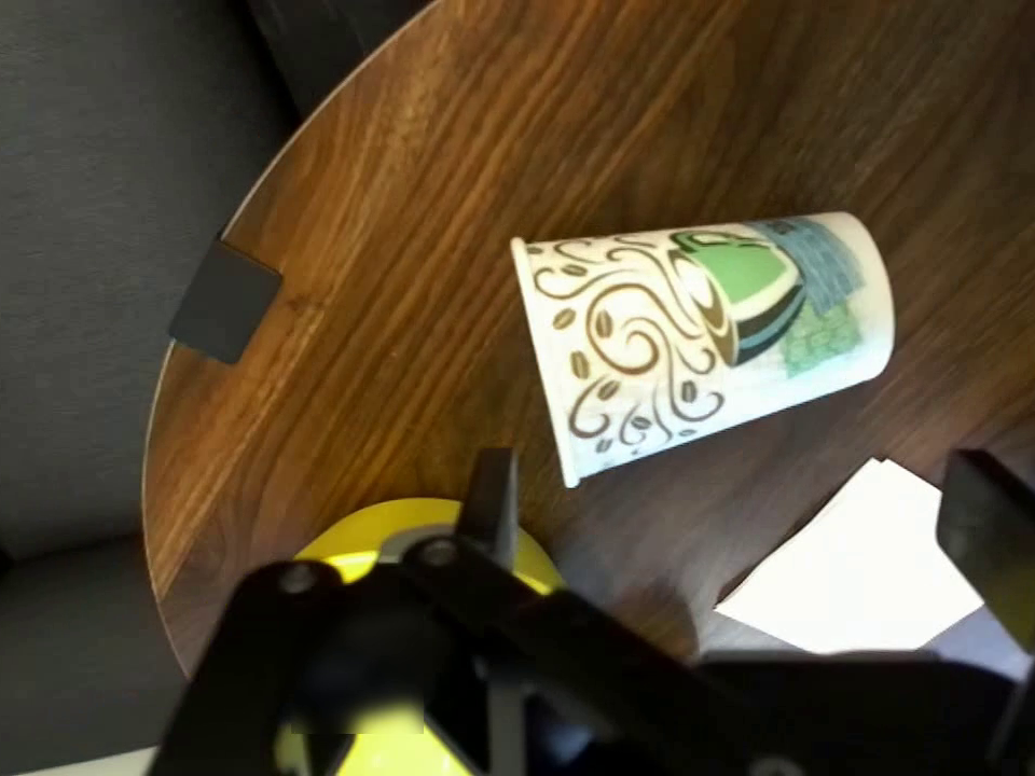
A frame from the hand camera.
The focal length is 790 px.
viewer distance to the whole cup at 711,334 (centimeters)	21.6
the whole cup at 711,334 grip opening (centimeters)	6.0
